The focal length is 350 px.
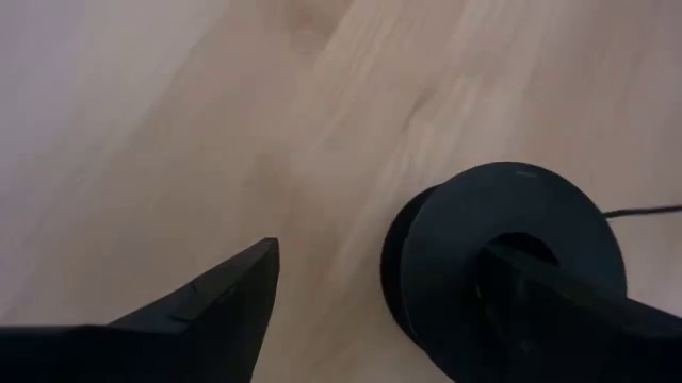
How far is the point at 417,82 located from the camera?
0.139 m

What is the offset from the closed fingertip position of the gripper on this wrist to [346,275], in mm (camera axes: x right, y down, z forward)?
(-9, 9, 13)

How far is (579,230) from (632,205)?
0.067 meters

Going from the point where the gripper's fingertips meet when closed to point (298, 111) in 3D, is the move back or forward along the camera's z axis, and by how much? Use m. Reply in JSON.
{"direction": "forward", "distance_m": 0.021}

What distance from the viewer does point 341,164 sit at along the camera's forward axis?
0.129 m

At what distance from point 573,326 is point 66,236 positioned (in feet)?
0.474

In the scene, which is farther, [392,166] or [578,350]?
[392,166]

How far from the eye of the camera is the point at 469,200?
98mm

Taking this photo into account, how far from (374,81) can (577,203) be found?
82 mm

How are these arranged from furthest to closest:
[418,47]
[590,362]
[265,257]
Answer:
[418,47] → [265,257] → [590,362]

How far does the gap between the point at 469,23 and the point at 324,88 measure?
0.070 m

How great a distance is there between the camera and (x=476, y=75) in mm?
142

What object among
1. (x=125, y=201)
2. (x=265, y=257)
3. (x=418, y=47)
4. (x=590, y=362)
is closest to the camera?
(x=590, y=362)

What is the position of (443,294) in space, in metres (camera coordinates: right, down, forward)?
(0.027, 0.027, 0.094)

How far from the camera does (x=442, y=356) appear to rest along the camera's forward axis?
0.299 feet

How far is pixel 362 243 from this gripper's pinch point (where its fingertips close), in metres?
0.016

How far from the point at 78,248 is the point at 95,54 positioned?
70mm

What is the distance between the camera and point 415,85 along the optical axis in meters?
0.138

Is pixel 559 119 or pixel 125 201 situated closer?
pixel 125 201

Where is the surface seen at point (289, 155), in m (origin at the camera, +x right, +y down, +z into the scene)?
(-0.020, -0.014, 0.127)

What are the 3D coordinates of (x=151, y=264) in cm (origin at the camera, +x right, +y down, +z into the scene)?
(-6.4, 2.3, 11.5)

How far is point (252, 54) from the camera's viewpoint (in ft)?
0.433

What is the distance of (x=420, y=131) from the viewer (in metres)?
0.135

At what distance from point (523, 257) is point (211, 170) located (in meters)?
0.103

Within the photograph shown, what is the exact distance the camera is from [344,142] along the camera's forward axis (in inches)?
5.14

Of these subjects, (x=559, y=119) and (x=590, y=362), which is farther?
(x=559, y=119)

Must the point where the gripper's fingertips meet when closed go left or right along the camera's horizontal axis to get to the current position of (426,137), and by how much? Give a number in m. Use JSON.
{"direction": "right", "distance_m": 0.022}
